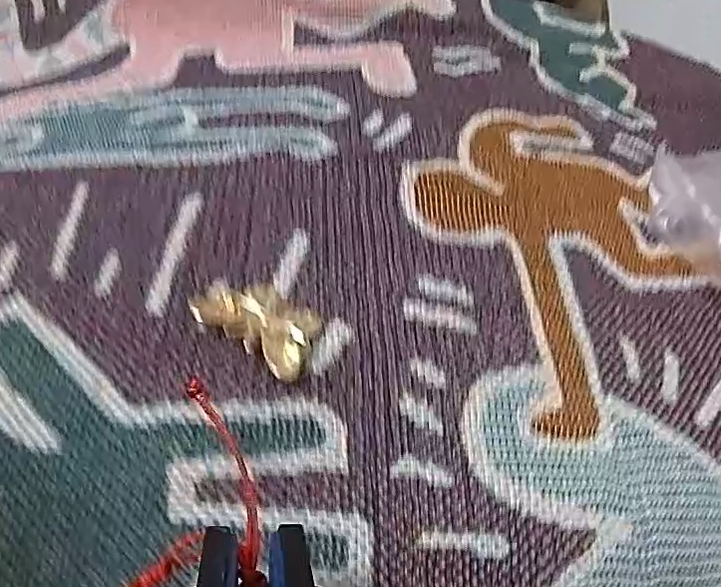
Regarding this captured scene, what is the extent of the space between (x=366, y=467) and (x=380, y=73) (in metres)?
0.23

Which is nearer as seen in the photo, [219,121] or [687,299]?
[687,299]

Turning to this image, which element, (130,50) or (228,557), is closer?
(228,557)

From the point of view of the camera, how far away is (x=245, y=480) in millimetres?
156

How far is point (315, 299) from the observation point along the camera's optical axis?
20.4cm

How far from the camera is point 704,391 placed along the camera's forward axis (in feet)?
0.65

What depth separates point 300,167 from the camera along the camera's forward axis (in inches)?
10.01

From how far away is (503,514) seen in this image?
0.522ft

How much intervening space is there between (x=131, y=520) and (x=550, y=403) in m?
0.13

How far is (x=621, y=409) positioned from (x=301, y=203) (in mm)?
140

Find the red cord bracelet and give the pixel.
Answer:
(228,440)

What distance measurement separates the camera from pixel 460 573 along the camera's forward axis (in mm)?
146

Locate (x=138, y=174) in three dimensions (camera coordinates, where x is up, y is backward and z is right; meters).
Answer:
(0.052, -0.244, -0.091)

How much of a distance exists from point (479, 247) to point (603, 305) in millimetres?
52

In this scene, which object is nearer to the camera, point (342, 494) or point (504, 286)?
point (342, 494)

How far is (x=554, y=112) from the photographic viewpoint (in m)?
0.32

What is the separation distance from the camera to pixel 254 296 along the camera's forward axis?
0.20 metres

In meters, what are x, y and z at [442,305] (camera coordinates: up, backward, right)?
(-0.004, -0.209, 0.028)
